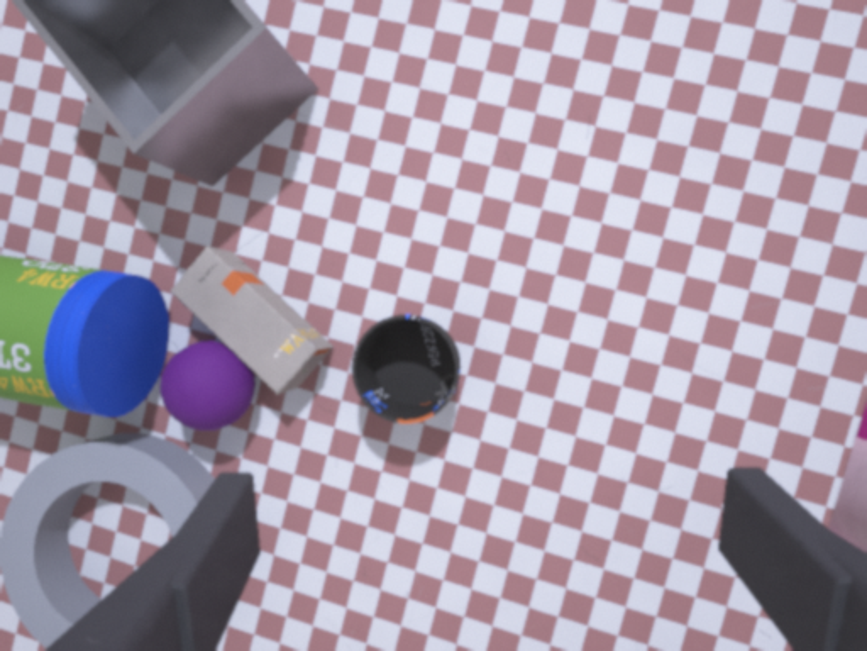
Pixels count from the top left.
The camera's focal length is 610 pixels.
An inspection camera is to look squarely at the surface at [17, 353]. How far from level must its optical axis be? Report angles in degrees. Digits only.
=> 81
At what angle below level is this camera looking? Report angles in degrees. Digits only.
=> 82
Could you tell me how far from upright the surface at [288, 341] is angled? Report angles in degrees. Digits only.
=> 89
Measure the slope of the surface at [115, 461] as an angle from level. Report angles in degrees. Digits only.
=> 0
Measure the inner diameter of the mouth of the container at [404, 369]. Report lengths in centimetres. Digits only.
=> 4
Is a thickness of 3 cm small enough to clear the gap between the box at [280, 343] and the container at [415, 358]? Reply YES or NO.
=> NO
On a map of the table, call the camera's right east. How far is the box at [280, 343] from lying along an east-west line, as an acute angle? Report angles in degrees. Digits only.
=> 42
